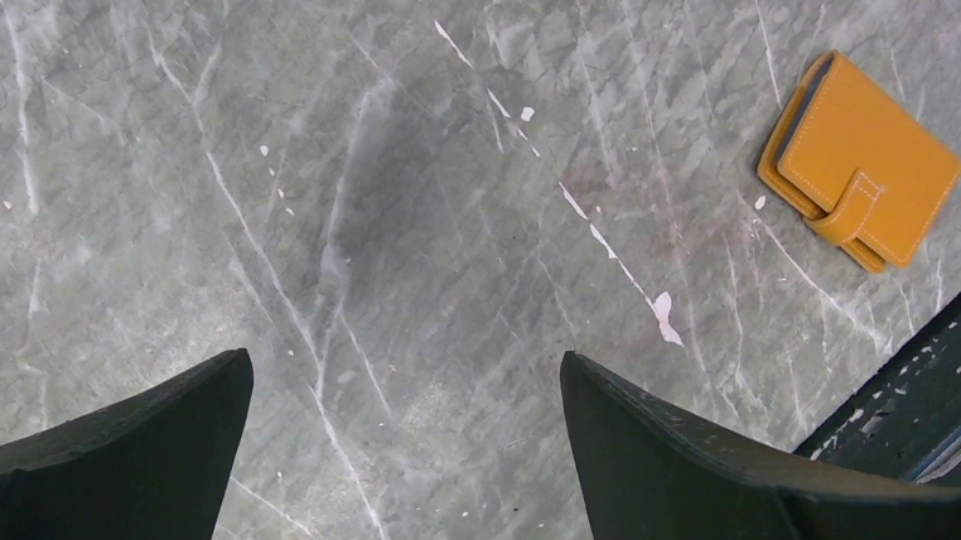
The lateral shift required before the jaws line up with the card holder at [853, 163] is 23.0 centimetres to the right.
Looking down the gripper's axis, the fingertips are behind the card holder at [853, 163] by 15.6 centimetres.
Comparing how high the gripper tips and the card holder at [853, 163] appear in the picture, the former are lower.
